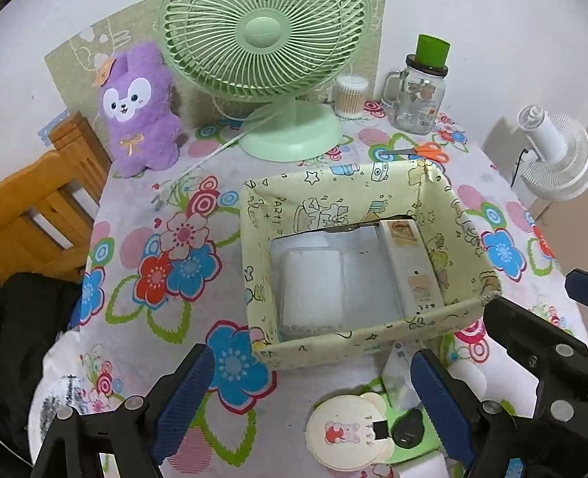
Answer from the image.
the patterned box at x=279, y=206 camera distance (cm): 26.3
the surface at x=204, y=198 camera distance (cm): 36.8
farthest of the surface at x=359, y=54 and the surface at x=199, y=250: surface at x=359, y=54
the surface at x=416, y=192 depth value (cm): 27.2
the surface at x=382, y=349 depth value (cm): 21.1
